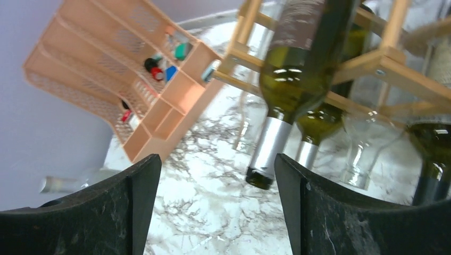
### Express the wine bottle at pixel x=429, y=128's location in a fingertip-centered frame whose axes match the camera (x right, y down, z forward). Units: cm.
(24.2, -1.9, 11.7)

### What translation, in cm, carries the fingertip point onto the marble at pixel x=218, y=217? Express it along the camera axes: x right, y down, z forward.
(-1.3, 16.9, 33.8)

